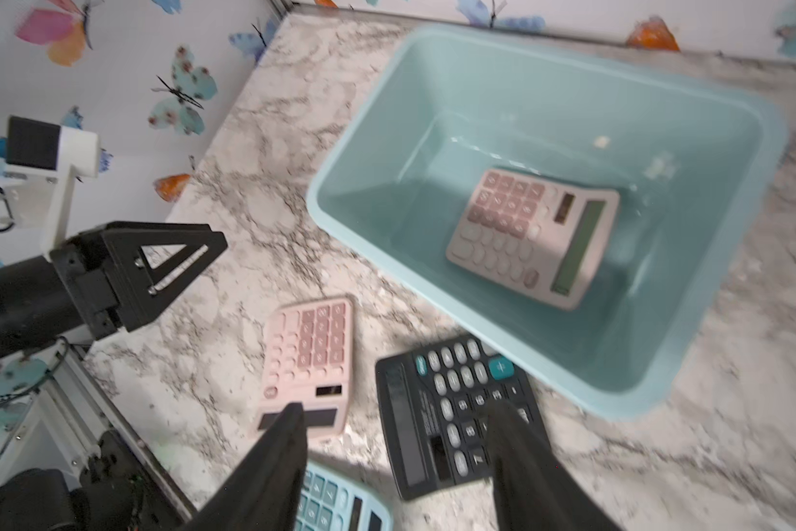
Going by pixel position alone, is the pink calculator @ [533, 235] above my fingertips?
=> yes
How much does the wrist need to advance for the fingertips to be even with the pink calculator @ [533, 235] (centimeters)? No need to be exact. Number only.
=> 24
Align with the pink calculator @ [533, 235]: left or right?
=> right
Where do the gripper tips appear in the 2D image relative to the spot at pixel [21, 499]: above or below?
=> above
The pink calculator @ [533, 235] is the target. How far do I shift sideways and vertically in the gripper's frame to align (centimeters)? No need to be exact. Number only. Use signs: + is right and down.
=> 15, 6
